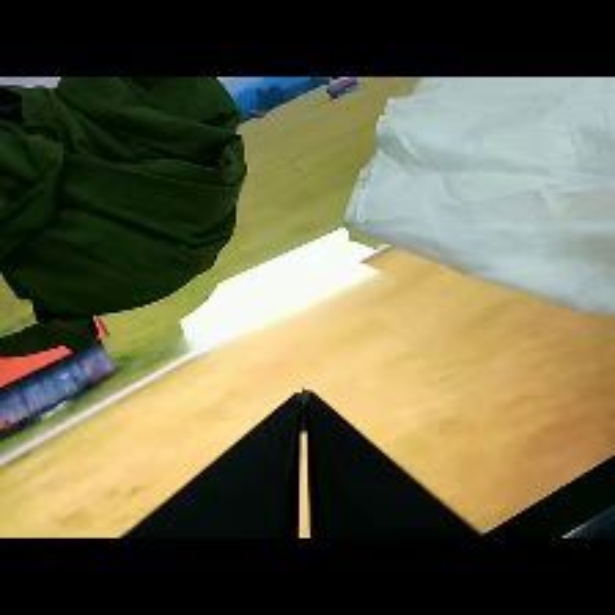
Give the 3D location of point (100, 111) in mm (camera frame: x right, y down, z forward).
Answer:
(-178, -197, 627)

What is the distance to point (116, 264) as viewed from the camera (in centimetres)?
58.7

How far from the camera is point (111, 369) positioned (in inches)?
23.79

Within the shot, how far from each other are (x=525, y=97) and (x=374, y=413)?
15.04 inches

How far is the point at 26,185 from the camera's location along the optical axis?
0.590 meters

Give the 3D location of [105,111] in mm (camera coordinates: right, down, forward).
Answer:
(-173, -197, 628)

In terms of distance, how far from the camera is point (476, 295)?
64.1 centimetres

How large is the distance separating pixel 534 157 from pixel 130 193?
402mm

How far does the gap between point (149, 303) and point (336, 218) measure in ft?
0.667

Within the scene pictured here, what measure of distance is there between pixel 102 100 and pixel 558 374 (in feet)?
1.647

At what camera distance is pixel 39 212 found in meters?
0.576

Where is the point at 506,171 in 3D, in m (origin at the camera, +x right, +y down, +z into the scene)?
(0.226, -0.151, 0.678)

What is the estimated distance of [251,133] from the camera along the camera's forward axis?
696 millimetres

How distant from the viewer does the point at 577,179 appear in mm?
654

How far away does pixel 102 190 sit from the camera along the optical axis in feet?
1.913

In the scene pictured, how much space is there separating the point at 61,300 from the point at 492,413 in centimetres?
40.5

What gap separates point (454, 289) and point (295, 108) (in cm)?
26.1

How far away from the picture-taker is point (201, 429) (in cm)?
59.0
